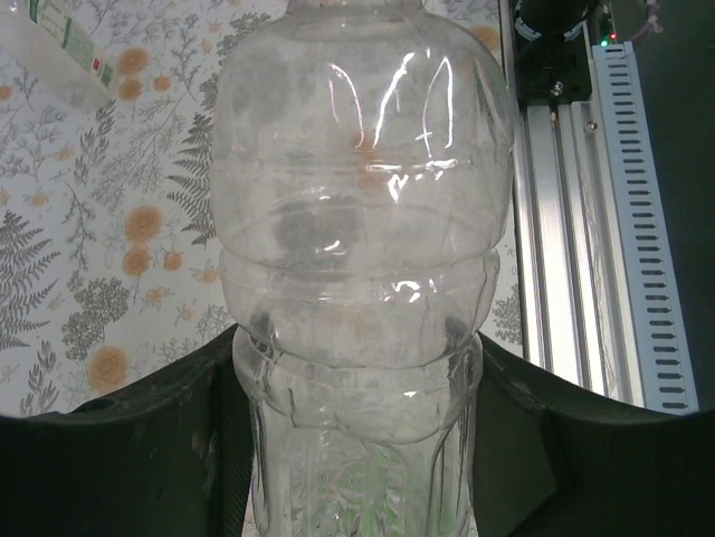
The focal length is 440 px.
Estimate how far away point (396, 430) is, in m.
0.079
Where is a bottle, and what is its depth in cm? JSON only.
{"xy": [40, 34], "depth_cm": 40.8}
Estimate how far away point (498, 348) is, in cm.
10.6
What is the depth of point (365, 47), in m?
0.075
